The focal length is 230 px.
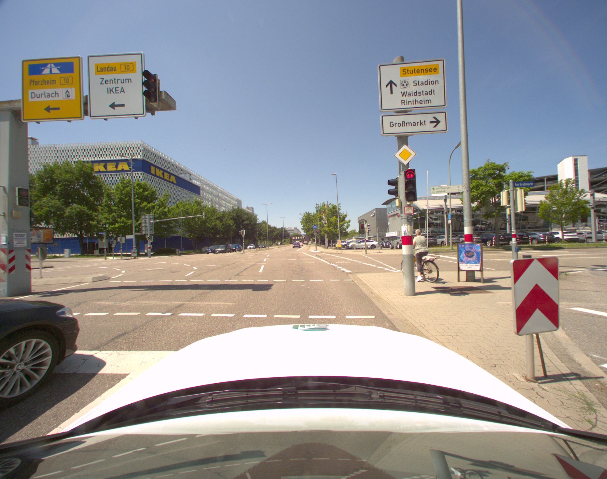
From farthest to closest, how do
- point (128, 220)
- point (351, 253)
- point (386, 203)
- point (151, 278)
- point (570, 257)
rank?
point (386, 203) > point (128, 220) > point (351, 253) > point (570, 257) > point (151, 278)

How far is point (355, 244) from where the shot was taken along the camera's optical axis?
32390 mm

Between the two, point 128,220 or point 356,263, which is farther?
point 128,220

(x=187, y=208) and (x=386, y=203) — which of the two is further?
(x=386, y=203)

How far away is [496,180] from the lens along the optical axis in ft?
63.0

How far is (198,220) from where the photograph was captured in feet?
176

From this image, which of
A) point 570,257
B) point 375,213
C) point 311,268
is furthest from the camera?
point 375,213

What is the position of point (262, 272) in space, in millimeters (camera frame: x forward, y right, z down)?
(10563, -2090, 1595)

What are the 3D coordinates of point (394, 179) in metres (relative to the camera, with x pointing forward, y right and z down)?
(6.58, 2.52, -1.69)

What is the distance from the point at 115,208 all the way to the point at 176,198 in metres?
33.7

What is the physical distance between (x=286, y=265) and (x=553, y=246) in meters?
23.0

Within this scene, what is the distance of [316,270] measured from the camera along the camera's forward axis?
10905 millimetres

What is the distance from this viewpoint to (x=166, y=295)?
6407mm

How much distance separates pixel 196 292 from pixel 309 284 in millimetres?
3472

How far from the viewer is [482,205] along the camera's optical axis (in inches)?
855

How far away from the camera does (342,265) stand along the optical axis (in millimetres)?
12831

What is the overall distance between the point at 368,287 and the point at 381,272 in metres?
2.93

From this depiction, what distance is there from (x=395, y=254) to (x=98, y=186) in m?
57.6

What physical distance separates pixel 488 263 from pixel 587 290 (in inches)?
253

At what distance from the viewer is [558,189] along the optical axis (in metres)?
23.5

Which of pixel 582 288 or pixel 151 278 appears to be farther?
pixel 151 278

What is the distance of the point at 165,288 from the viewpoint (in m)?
7.48

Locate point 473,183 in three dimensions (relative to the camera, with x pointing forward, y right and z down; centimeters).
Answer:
(2075, 1513, -495)
